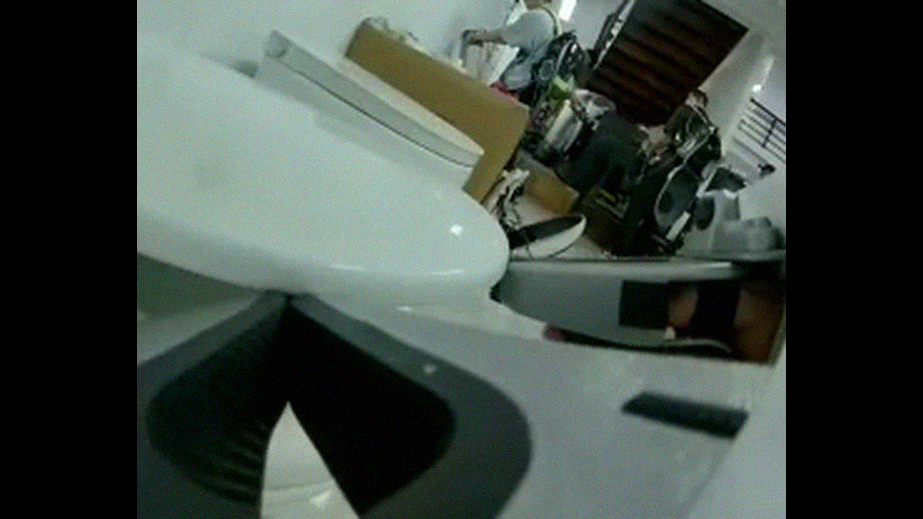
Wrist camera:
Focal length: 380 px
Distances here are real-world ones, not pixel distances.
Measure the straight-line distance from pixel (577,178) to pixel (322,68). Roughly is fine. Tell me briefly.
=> 354 cm or so.
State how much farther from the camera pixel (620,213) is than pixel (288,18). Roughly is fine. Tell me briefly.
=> It's 291 cm deeper.
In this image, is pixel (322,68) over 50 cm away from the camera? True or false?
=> true
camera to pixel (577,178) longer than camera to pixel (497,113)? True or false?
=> true
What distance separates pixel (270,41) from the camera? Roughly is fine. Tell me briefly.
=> Estimated at 81 cm.
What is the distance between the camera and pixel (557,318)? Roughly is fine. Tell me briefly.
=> It's roughly 17 cm from the lens.
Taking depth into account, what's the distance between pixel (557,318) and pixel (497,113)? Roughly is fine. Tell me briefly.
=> It's about 144 cm.
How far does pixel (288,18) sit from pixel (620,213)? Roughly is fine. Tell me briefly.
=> Around 357 cm.
